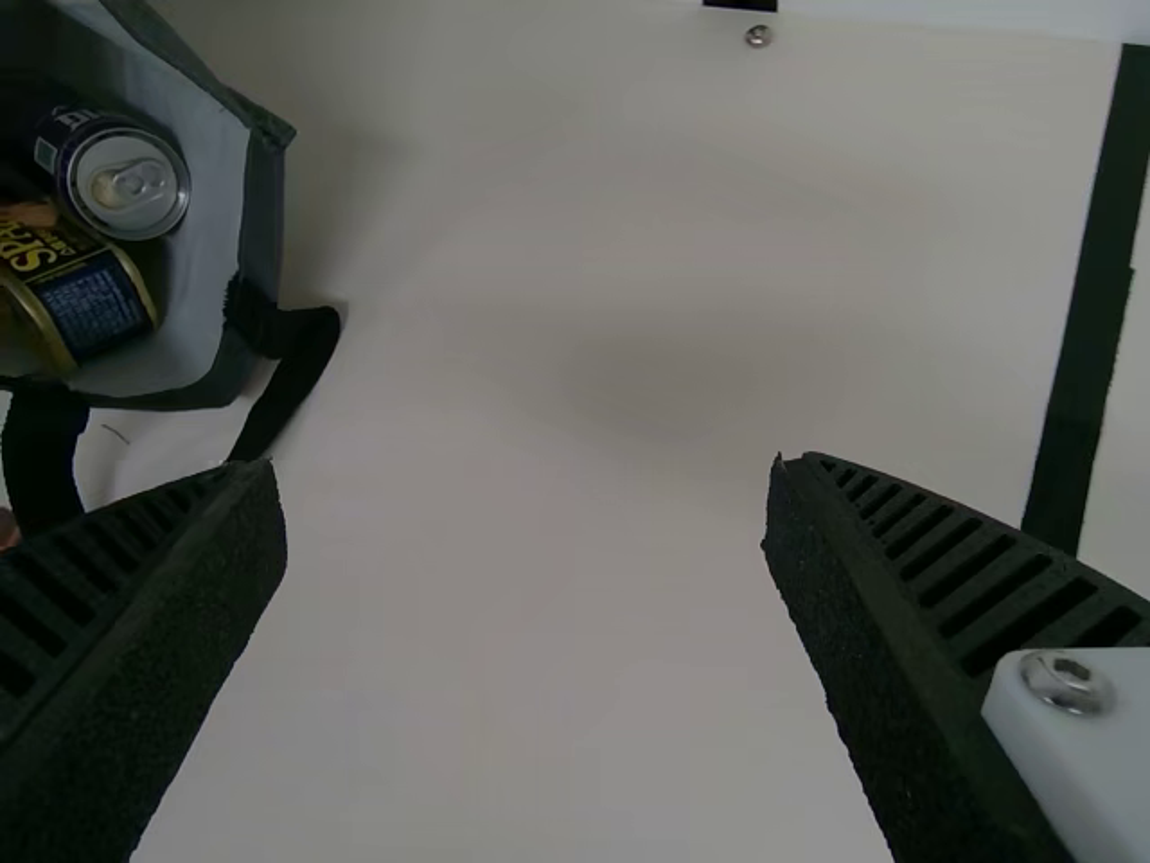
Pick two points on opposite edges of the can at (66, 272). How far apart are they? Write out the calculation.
Physical size ≈ 6.6 cm
Opposite edges: (44, 228), (106, 352)
Apparent size = √((106 - 44)² + (352 - 228)²) = 139 px
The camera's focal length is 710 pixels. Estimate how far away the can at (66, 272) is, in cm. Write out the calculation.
Depth = focal length · physical size / apparent size = 710 · 6.6 / 139 = 33.7 cm
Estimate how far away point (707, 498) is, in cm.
28.3
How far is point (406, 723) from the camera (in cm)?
27.7
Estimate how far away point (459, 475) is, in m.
0.31
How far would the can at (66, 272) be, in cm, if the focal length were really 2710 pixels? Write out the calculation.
Depth = focal length · physical size / apparent size = 2710 · 6.6 / 139 = 128.7 cm
